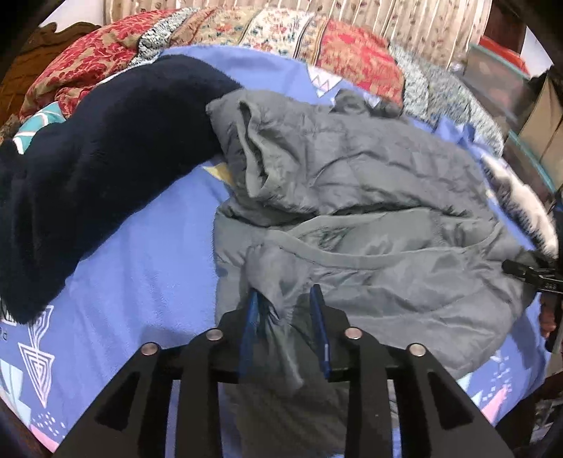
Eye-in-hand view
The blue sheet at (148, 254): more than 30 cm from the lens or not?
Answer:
No
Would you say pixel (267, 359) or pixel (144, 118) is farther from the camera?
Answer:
Pixel (144, 118)
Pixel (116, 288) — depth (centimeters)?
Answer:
15.7 cm
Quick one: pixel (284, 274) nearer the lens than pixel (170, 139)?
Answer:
Yes
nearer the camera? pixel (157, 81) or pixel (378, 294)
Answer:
Pixel (378, 294)
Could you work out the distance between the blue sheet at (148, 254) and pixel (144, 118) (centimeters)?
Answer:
15.5 cm
